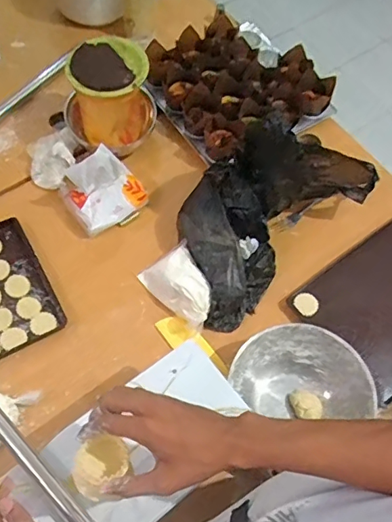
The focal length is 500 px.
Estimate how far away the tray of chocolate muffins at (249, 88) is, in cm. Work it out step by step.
Edge pixels: (167, 117), (303, 47)
Real span ≈ 30.4 cm
Apparent span = sqrt((303 - 167)^2 + (117 - 47)^2) = 153 px
Distance from the camera = focal length * real span / apparent span = 500 * 30.4 / 153 = 99.3 cm
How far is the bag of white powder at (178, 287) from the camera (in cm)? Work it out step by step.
Edge pixels: (156, 262), (203, 327)
Real span ≈ 13.6 cm
Apparent span = sqrt((203 - 156)^2 + (327 - 262)^2) = 80 px
Distance from the camera = focal length * real span / apparent span = 500 * 13.6 / 80 = 85.0 cm
